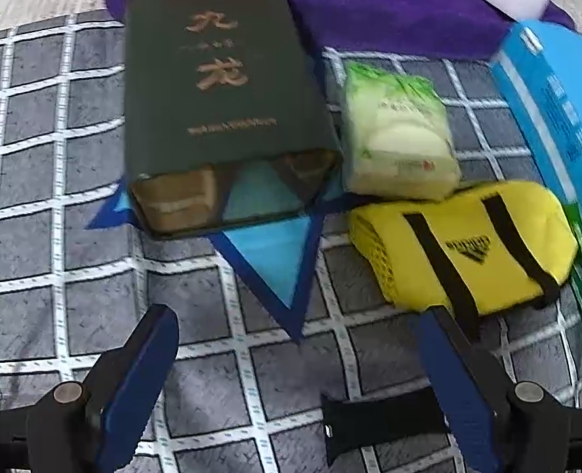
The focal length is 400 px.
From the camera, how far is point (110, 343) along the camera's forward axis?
0.500ft

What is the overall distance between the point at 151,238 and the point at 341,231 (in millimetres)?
90

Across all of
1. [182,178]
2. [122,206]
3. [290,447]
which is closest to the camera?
[182,178]

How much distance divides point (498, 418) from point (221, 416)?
0.12 m

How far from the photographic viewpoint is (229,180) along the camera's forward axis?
0.468ft

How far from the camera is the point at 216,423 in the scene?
0.15 meters

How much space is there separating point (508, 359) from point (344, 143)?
0.14 meters

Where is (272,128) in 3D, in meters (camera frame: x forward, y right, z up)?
(0.137, -0.006, 0.038)

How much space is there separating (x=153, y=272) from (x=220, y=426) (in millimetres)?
73

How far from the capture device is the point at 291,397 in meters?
0.16

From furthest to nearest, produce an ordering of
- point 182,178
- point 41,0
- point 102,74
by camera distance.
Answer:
point 41,0
point 102,74
point 182,178

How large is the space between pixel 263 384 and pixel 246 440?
0.084ft

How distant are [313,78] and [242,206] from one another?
6.1cm

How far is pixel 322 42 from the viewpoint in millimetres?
228

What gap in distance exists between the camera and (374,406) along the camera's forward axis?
16.4 centimetres

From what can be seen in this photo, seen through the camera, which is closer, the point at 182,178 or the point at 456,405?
the point at 456,405

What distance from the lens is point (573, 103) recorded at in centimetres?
18.5

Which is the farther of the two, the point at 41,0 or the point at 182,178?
the point at 41,0

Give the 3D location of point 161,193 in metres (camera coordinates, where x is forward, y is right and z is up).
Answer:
(0.138, -0.046, 0.015)

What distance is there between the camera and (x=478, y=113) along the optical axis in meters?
0.24

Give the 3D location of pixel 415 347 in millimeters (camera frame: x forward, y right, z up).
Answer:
(174, 57, -51)

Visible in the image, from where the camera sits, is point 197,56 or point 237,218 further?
point 237,218

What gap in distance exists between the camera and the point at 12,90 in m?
0.19
